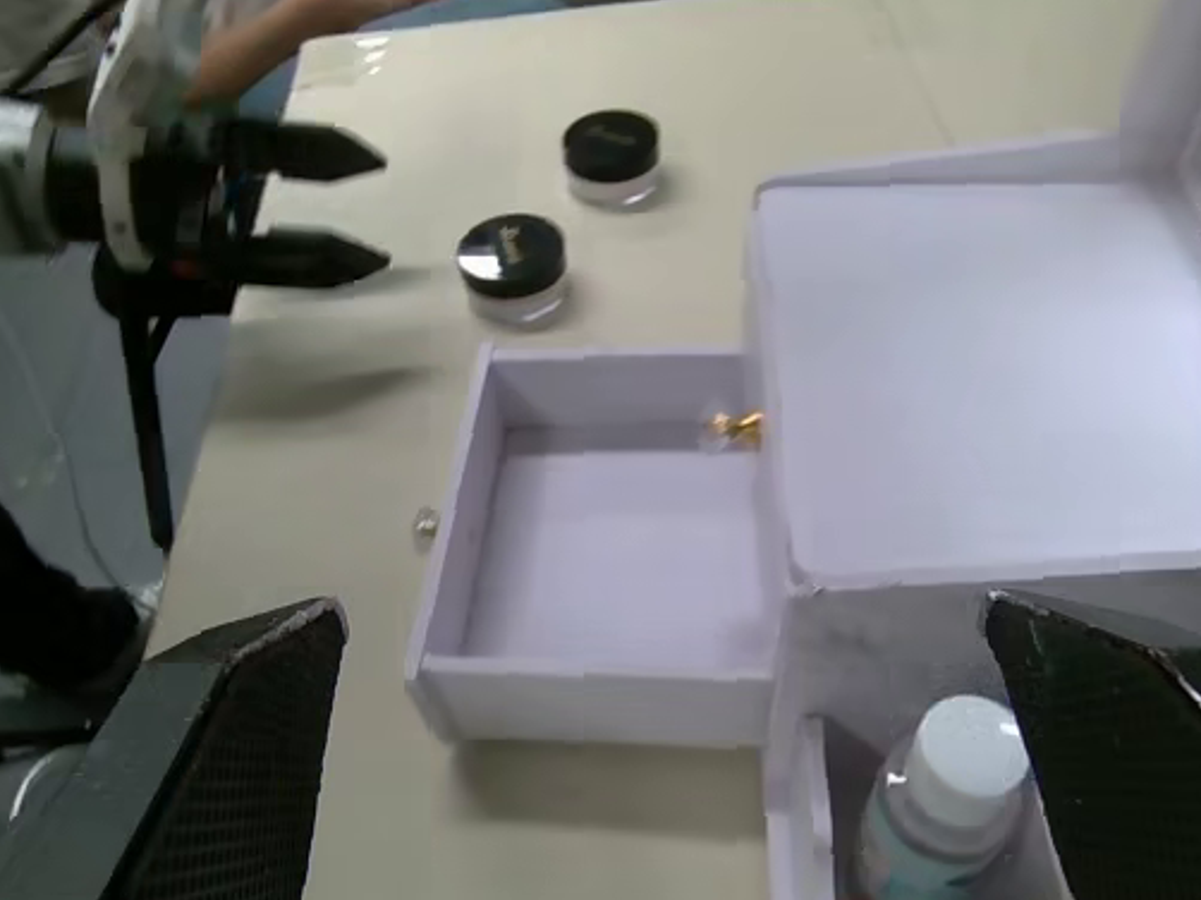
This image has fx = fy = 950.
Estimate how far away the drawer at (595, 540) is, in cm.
36.7
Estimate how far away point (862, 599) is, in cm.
21.4
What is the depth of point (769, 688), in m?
0.280
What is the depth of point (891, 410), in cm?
24.4
